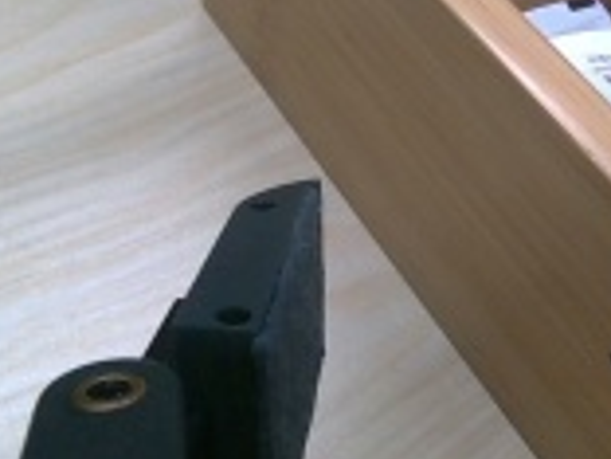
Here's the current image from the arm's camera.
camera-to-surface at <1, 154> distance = 21.5 centimetres
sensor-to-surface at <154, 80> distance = 23.5 centimetres
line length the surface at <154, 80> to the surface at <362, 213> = 7.0 centimetres
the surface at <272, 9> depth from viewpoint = 21.6 centimetres
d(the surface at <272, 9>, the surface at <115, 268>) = 7.5 centimetres
